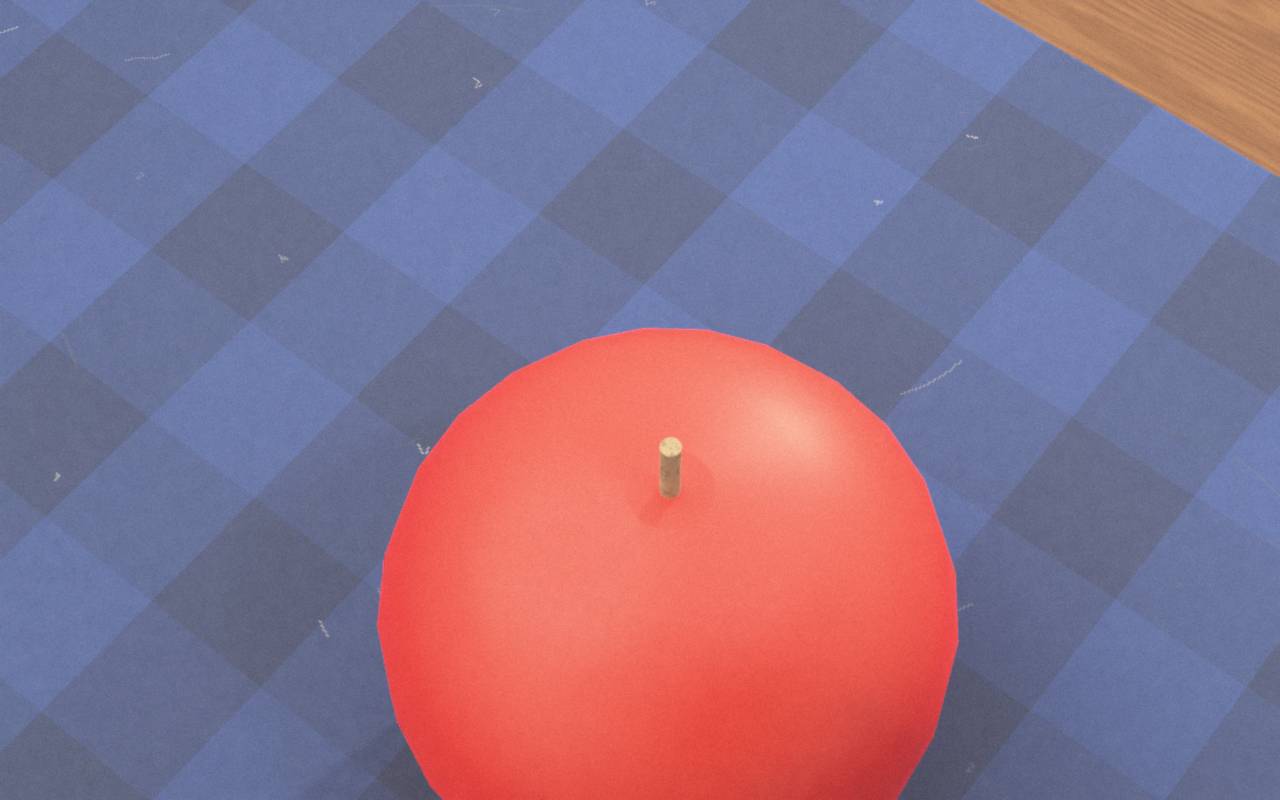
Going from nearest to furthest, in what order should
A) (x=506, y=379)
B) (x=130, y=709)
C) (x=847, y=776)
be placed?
(x=847, y=776), (x=506, y=379), (x=130, y=709)

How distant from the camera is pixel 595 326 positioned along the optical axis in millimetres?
363

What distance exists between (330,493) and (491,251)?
4.9 cm

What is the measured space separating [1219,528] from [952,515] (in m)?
0.040

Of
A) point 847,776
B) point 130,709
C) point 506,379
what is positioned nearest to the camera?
point 847,776

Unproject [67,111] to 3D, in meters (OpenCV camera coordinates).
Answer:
(-0.095, -0.048, 0.385)

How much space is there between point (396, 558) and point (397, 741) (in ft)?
0.163

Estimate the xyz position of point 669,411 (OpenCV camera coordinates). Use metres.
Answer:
(0.004, 0.001, 0.277)

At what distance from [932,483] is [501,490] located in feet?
0.312

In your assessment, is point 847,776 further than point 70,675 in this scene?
No

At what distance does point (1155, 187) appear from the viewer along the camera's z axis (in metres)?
0.376

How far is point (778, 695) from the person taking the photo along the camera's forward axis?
0.266m

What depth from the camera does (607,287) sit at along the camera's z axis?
1.203 feet

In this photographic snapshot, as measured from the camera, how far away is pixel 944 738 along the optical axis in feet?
1.076

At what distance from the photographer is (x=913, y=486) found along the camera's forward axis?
0.288m

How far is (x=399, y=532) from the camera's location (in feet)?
0.949

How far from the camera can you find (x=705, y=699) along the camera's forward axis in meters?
0.264

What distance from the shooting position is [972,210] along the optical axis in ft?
1.227

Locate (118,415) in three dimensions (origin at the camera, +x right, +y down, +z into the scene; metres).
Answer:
(-0.080, 0.002, 0.355)

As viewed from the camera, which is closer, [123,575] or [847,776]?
[847,776]

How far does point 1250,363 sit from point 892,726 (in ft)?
0.375

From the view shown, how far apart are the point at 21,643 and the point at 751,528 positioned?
124mm
